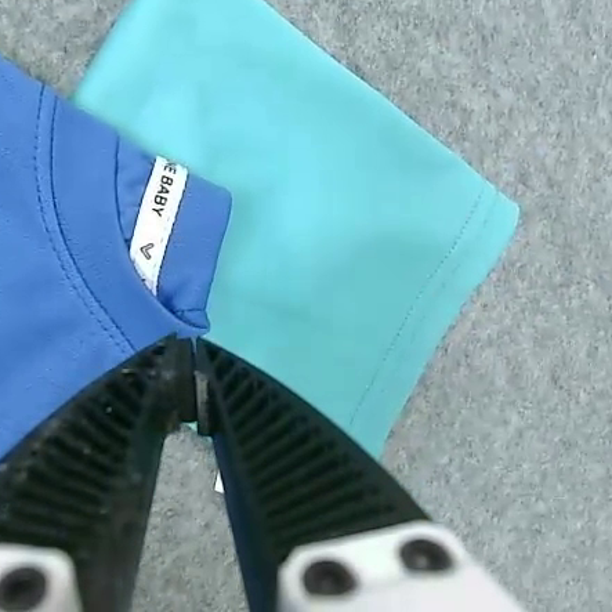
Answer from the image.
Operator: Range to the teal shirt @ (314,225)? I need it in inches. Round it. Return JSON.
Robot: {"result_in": 9}
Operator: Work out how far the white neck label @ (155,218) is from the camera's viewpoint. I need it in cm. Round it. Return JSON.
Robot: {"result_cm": 19}
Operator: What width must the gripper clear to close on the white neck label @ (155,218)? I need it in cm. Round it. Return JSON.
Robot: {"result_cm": 1}
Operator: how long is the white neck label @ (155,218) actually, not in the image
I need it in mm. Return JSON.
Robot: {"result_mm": 37}
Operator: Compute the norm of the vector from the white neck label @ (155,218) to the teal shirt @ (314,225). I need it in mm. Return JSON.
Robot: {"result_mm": 73}
